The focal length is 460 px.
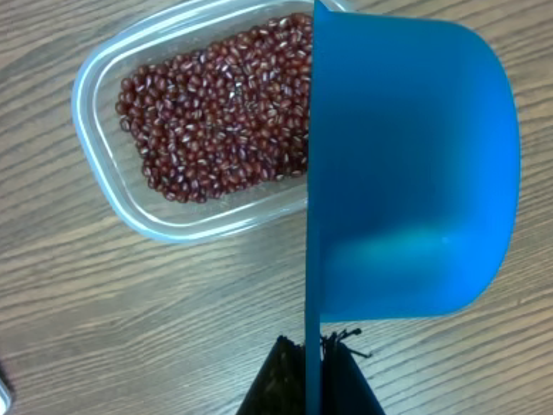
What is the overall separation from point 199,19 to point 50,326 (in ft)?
0.82

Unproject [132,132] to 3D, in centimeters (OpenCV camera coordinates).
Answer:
(-8.4, -4.4, 28.1)

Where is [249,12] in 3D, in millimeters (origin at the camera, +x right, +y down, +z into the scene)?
(-14, -106, 249)

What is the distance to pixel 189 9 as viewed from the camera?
0.23 m

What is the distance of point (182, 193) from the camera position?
0.953ft

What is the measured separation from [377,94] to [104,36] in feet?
0.84

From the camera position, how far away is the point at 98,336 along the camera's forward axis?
13.90 inches

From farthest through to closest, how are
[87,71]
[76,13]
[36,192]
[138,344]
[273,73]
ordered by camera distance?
[138,344] > [36,192] > [76,13] > [273,73] > [87,71]

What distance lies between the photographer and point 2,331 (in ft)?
1.16

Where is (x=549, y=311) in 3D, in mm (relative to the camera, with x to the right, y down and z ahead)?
(217, 83, 347)

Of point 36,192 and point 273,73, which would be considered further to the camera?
point 36,192

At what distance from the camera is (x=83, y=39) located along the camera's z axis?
0.30 meters

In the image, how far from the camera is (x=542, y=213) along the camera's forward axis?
0.33 m

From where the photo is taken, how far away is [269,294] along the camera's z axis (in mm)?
345

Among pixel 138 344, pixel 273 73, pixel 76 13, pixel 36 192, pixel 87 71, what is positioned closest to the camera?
pixel 87 71

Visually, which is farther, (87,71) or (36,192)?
(36,192)

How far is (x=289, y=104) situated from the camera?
10.97 inches

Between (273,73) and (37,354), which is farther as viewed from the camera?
(37,354)

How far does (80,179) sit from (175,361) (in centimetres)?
15.0

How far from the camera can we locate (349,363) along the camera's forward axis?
0.08 metres

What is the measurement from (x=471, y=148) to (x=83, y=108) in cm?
20.4

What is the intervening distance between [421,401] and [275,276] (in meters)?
0.16

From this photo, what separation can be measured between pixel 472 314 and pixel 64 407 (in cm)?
31.9
